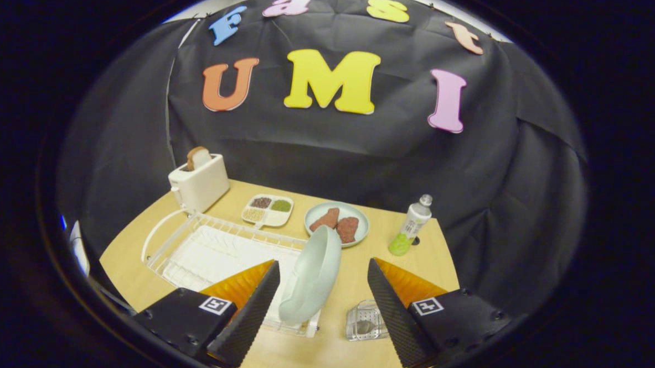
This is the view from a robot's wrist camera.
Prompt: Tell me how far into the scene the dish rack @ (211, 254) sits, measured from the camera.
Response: The depth is 36.0 cm.

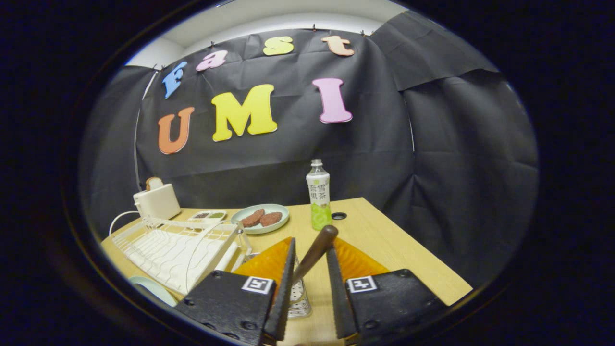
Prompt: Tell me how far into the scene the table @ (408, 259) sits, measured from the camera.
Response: The depth is 21.9 cm.

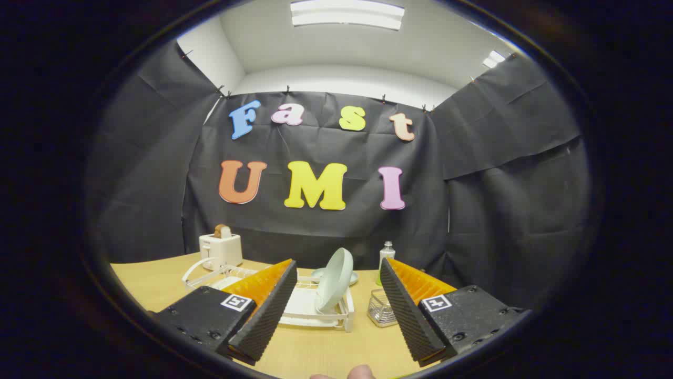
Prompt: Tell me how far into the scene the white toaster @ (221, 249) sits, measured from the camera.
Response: The depth is 47.9 cm.

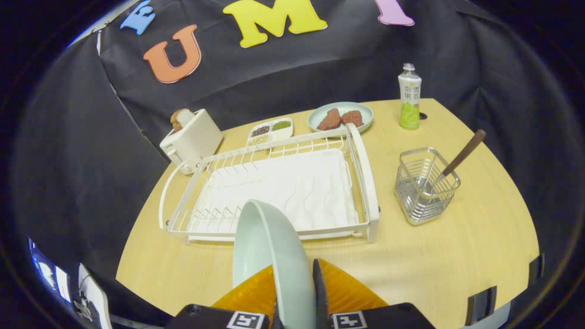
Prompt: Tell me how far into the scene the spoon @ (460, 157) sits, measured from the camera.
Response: The depth is 18.4 cm.

